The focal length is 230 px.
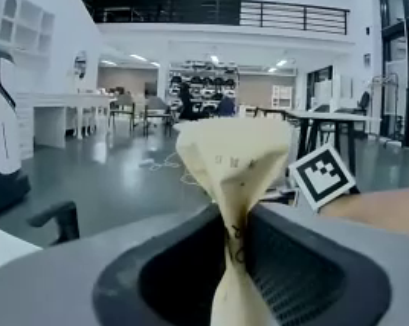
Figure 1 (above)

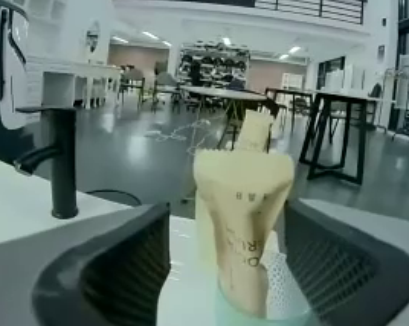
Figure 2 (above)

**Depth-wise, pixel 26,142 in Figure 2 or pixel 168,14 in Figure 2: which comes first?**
pixel 26,142 in Figure 2

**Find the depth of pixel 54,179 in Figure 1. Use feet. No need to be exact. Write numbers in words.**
seven feet

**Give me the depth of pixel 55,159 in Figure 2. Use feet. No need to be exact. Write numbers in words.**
one foot

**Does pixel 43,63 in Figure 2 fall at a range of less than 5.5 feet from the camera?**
nope

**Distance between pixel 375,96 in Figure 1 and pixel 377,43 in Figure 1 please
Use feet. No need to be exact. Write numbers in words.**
four feet

